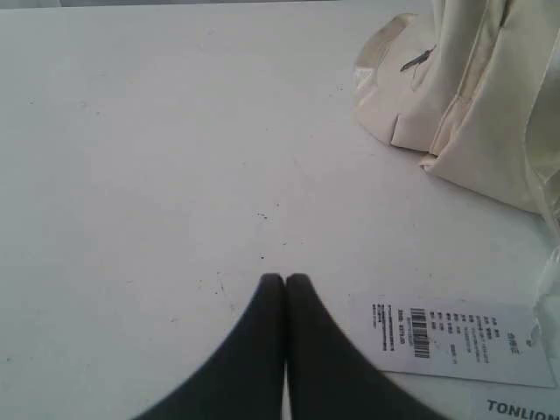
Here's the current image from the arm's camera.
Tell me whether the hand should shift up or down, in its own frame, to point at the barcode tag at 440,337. To aim directly at the barcode tag at 440,337, the end effector must shift, in its own frame, down.
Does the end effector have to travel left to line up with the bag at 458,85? No.
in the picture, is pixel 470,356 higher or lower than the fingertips Pixel 470,356 is lower in the picture.
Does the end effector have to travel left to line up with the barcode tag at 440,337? No.
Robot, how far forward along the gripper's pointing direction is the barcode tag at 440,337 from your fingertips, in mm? Counting only the direction the gripper points, the barcode tag at 440,337 is ahead of the jaw tips by 99 millimetres.
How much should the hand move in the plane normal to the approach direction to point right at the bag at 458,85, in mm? The alignment correction needed for the bag at 458,85 in the gripper's own frame is 126 millimetres to the right and 34 millimetres up.
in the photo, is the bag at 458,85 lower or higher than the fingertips The bag at 458,85 is higher in the photo.
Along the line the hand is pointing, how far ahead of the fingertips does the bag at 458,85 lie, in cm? The approach depth from the fingertips to the bag at 458,85 is about 21.6 centimetres.
